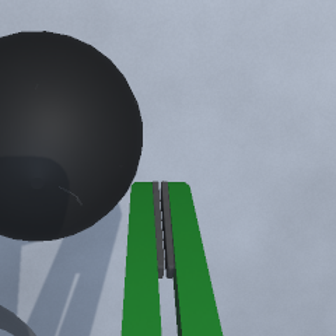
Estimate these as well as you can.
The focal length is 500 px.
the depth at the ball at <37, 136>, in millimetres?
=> ~106mm
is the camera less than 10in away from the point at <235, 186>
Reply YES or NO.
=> YES
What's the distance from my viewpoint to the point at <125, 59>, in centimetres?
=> ~15.8cm
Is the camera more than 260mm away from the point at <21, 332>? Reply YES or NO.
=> NO
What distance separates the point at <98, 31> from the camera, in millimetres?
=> ~152mm
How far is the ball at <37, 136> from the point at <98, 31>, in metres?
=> ~0.059m
